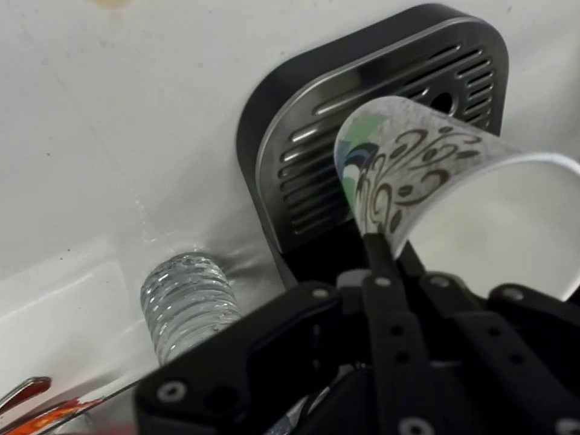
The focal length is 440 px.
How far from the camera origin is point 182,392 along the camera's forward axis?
0.086 m

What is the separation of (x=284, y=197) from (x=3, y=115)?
0.160m

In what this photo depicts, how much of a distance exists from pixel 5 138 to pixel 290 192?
0.527ft

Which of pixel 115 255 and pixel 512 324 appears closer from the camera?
pixel 512 324

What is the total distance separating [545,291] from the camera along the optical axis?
0.616ft

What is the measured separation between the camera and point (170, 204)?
30.4 centimetres

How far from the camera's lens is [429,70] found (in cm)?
28.1

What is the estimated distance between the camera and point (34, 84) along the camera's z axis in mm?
227

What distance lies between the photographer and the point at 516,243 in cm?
20.1

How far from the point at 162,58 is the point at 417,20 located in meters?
0.158

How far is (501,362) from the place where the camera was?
8.6cm

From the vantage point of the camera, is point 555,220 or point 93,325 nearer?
point 555,220

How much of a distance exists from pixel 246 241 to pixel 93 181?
126 millimetres

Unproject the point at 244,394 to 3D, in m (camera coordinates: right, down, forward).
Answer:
(-0.009, 0.035, 0.087)

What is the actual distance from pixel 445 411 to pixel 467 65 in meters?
0.263

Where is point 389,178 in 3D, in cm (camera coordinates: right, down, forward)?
(3.9, -1.5, 17.1)

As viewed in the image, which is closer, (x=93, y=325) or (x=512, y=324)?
(x=512, y=324)

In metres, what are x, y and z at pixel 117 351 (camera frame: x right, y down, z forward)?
(-0.139, 0.109, 0.363)

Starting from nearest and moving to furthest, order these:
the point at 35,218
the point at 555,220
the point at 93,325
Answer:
the point at 555,220
the point at 35,218
the point at 93,325

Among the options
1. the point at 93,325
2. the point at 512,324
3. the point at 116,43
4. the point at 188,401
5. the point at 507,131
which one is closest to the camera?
the point at 188,401

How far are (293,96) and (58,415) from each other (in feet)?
0.991

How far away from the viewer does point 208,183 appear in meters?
0.307

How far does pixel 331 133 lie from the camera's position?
27.8 cm
